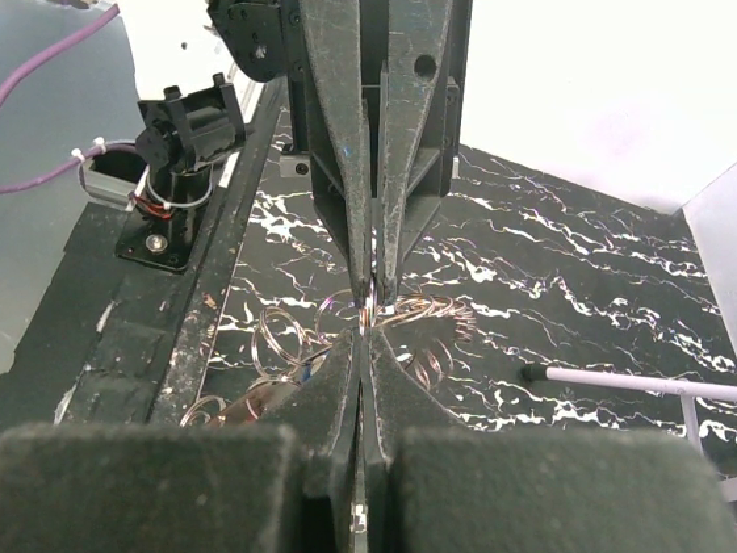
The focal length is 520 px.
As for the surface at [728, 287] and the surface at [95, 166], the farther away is the surface at [728, 287].
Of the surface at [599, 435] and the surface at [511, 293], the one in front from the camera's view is the surface at [599, 435].
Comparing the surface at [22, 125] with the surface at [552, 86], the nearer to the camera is the surface at [22, 125].
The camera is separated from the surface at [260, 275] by 541 millimetres.
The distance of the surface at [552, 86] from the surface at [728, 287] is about 408 millimetres.
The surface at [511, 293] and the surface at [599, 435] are 636 millimetres apart.
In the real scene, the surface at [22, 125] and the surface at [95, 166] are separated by 88 millimetres, point to point.
